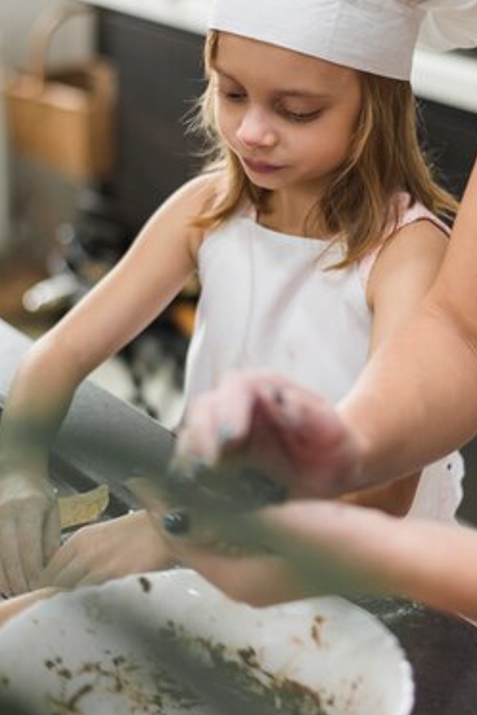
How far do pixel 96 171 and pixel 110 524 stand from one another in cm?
282

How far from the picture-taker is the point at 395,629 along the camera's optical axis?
1.08 m

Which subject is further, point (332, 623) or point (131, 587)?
point (332, 623)

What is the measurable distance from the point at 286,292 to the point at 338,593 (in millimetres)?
578

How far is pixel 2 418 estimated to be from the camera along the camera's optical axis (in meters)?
1.11

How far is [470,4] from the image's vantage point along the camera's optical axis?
1239 millimetres

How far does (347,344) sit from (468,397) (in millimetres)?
312

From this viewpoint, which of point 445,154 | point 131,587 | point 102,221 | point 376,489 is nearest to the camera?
point 131,587

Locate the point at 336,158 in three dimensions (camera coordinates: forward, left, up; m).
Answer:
(1.34, -0.09, 0.18)

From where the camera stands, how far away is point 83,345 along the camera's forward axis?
1.38m

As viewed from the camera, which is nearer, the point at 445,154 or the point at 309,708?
the point at 309,708

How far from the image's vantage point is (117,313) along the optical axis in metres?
1.42

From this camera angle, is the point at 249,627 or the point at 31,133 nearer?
the point at 249,627

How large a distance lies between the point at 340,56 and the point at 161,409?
2.08 metres

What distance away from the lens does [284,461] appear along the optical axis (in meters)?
0.86

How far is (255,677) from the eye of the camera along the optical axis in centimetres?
90

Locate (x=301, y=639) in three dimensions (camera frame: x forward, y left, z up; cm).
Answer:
(96, -4, -18)

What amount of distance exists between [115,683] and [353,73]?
0.68m

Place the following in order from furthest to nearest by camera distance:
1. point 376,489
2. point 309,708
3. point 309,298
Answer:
point 309,298, point 376,489, point 309,708

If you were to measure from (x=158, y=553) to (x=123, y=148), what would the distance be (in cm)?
289

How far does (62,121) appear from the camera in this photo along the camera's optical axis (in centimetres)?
380

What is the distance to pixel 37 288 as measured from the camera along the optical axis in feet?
12.3

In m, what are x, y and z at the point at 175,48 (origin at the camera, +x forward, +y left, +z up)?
(3.42, 0.15, 0.72)
